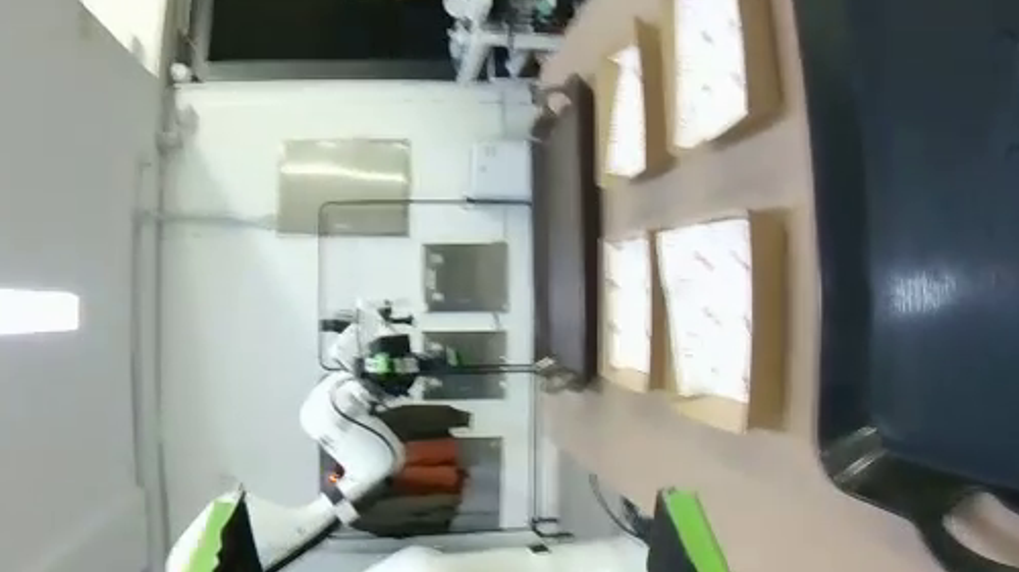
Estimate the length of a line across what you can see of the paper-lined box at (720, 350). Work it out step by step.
True size: about 14.6 cm
Endpoints: (720, 218), (720, 426)
Size in pixels = 426 - 218 = 208 px
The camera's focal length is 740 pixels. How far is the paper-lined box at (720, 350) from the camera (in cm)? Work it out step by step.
Distance = focal length * true size / size in pixels = 740 * 14.6 / 208 = 51.9 cm
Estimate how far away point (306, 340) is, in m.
4.42
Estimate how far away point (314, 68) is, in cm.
464.0
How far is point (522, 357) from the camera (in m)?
4.48
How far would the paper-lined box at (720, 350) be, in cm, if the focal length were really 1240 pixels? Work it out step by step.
Distance = focal length * true size / size in pixels = 1240 * 14.6 / 208 = 87.0 cm
